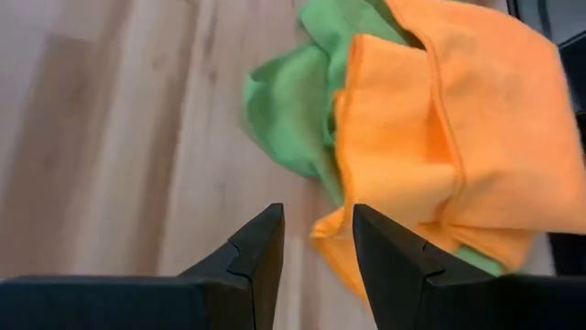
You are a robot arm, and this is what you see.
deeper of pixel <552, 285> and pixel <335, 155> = Pixel <335, 155>
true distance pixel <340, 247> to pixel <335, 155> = 63 mm
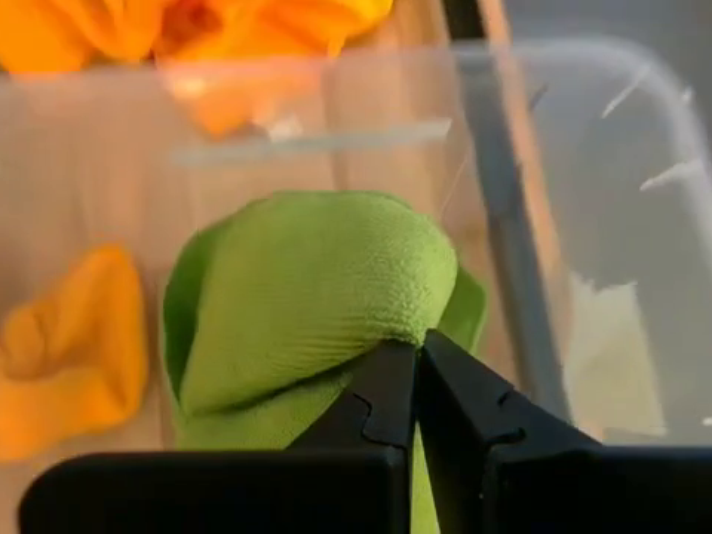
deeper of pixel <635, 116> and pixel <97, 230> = Pixel <97, 230>
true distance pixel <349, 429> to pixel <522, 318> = 241 mm
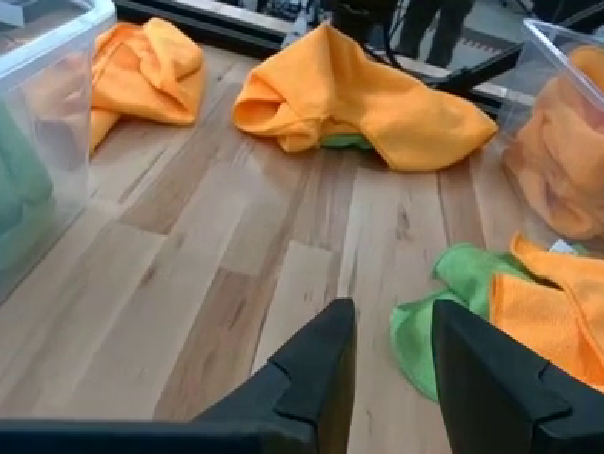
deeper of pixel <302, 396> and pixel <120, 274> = Pixel <120, 274>
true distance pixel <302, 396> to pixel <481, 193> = 507 mm
